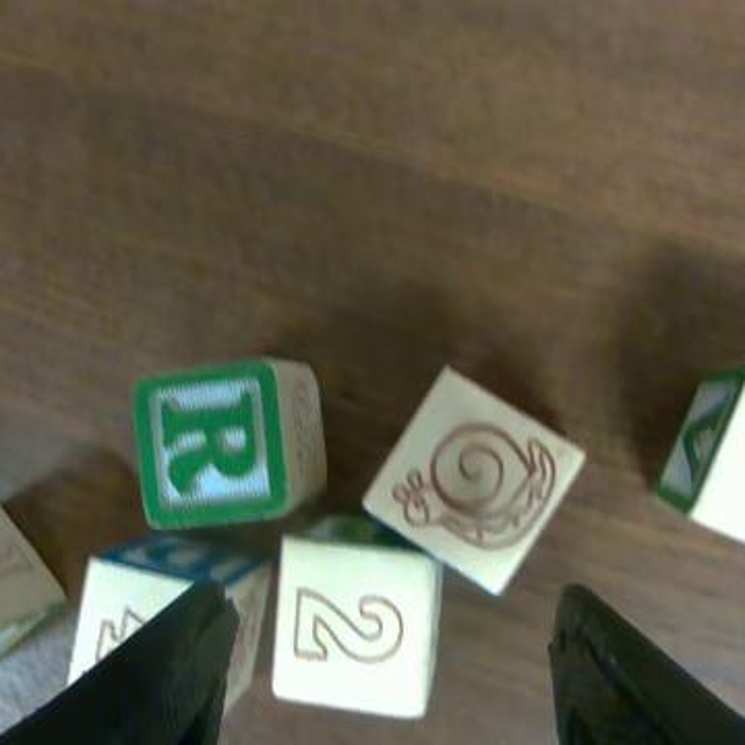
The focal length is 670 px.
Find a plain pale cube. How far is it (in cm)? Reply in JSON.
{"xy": [359, 588], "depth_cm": 12.4}
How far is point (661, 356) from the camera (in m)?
0.148
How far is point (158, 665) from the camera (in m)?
0.069
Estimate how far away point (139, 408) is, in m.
0.133
